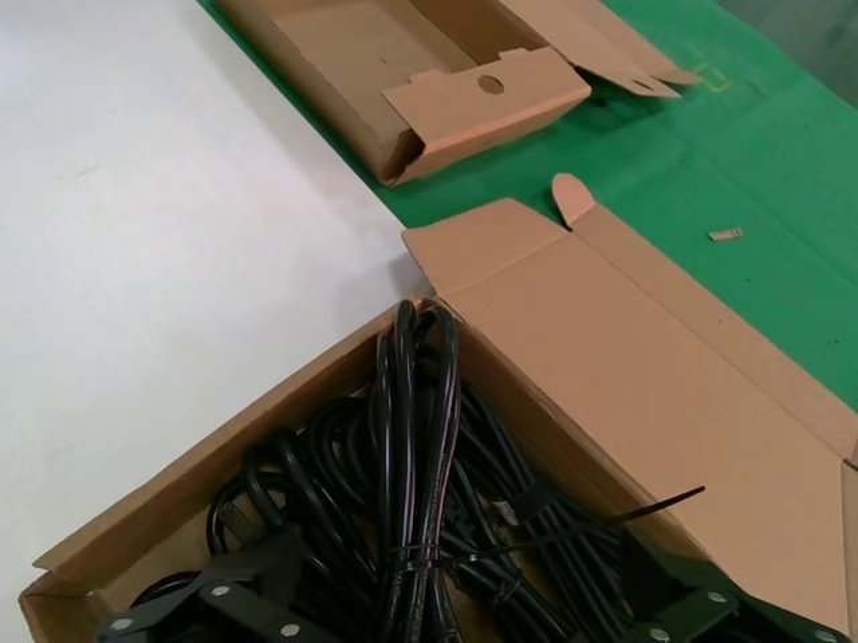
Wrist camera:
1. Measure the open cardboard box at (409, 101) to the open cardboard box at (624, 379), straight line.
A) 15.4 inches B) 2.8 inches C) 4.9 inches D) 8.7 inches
D
